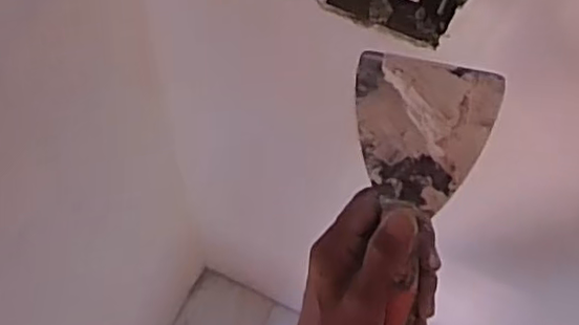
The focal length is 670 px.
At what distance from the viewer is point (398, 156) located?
0.431 m

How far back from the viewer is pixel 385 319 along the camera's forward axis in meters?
0.428

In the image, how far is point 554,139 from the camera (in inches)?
26.93

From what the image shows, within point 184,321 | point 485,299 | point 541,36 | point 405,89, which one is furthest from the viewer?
point 184,321

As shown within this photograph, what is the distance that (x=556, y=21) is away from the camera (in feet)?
1.507

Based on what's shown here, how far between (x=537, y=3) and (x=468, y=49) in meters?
0.086

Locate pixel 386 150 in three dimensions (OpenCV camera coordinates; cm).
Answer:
(6.1, -0.8, 42.9)

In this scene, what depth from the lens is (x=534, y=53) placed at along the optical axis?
1.676 ft

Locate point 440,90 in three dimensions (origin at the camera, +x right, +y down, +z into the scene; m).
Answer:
(0.090, -0.043, 0.408)

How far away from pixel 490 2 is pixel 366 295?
0.695 ft

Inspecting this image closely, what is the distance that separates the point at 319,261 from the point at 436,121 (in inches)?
4.45

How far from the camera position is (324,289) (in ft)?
1.392

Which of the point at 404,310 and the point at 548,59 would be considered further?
the point at 548,59

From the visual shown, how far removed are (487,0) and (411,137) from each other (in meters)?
0.112

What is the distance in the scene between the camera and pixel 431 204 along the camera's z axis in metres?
0.438

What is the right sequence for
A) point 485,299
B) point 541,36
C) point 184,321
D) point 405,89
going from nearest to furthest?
point 405,89
point 541,36
point 485,299
point 184,321

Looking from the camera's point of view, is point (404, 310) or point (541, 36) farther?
point (541, 36)

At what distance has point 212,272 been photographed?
89.73 inches

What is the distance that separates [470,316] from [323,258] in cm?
102.2

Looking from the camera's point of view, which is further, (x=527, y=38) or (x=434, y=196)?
(x=527, y=38)

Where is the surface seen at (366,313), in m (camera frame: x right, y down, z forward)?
(0.046, 0.090, 0.417)

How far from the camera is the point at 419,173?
1.430 ft

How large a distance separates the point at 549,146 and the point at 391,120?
0.326m
